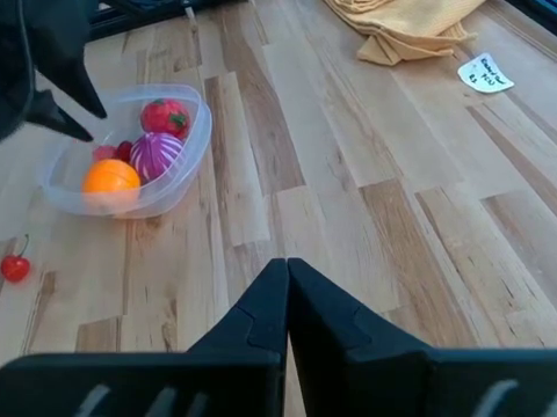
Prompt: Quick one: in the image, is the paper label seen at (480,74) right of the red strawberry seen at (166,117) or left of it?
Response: right

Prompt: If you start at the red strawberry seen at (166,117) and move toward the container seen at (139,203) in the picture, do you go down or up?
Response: down

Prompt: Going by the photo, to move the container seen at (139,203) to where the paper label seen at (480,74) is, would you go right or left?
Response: right

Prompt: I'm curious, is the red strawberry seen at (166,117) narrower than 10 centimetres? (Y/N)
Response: Y

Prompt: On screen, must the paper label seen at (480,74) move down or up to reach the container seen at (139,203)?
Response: down

